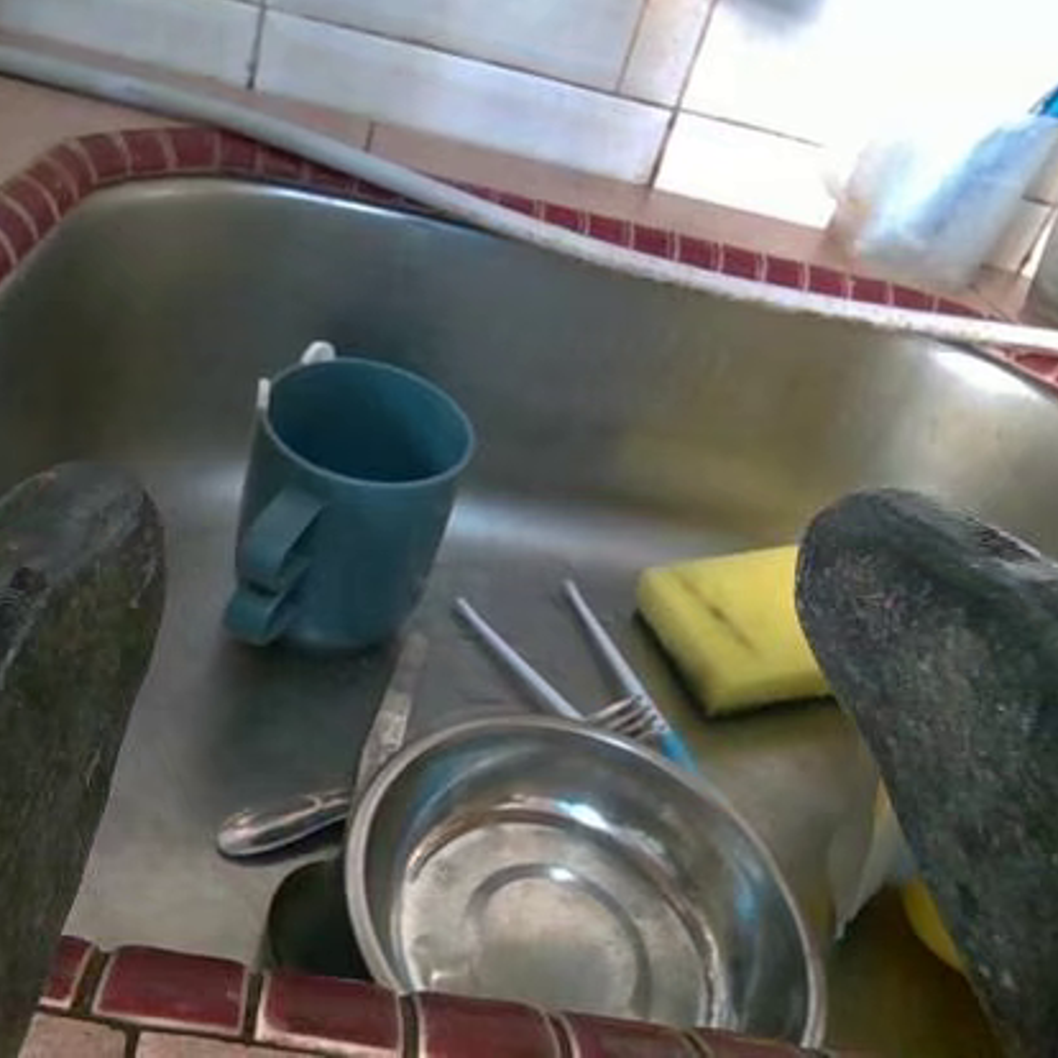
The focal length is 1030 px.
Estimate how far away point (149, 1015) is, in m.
0.12
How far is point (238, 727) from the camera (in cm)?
36.2
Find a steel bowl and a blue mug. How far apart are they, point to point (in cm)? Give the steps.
Steel bowl: at (573, 877), depth ≈ 34.0 cm
Blue mug: at (341, 497), depth ≈ 34.5 cm
Gap across the image ≈ 14.8 cm
Depth gap = 34.5 - 34.0 = 0.5 cm
Total distance = √(gap across the image² + depth gap²) = √(14.8² + 0.5²) = 14.8 cm
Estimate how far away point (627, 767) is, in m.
0.37
